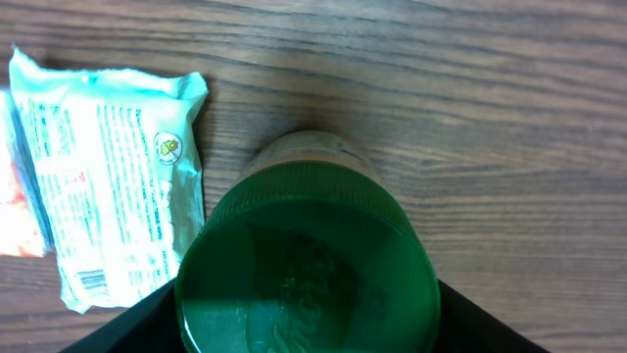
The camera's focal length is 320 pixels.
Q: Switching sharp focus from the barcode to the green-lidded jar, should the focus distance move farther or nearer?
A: nearer
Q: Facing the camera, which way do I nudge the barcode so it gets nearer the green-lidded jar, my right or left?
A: left
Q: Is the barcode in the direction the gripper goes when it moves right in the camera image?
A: no
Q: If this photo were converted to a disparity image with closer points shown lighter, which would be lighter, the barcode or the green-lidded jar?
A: the green-lidded jar
